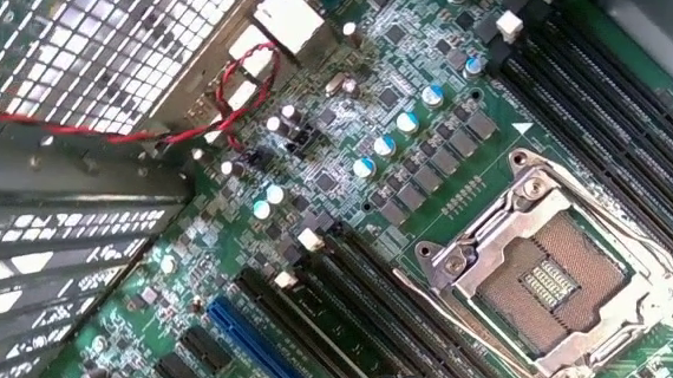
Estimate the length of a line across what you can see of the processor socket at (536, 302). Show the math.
Physical span ≈ 7.7 cm
Endpoints: (494, 353), (612, 211)
Span in pixels = √((612 - 494)² + (353 - 211)²) = 185 px
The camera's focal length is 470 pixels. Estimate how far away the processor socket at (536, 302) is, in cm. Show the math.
Distance from the camera = focal length × physical span / span in pixels = 470 × 7.7 / 185 = 19.6 cm
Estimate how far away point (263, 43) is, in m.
0.180
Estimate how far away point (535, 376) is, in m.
0.204
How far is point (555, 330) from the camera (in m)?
0.200
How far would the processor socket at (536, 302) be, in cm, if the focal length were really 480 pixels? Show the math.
Distance from the camera = focal length × physical span / span in pixels = 480 × 7.7 / 185 = 20.0 cm
